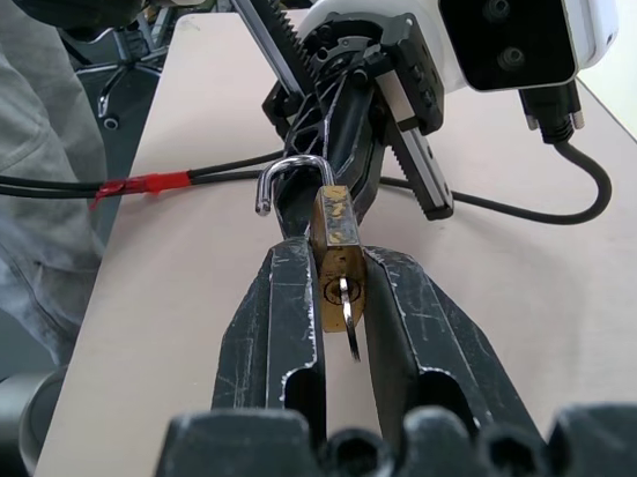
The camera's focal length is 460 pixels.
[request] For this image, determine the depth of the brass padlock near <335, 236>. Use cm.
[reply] Approximately 9.4 cm.
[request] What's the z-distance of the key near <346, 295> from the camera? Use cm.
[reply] Approximately 9.3 cm.
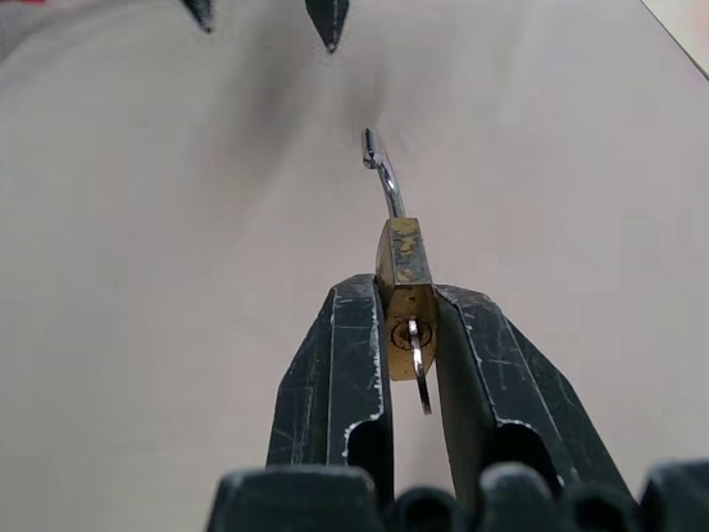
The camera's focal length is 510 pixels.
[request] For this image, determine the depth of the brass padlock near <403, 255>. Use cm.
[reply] Approximately 9.9 cm.
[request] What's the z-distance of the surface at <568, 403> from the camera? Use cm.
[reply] Approximately 6.5 cm.
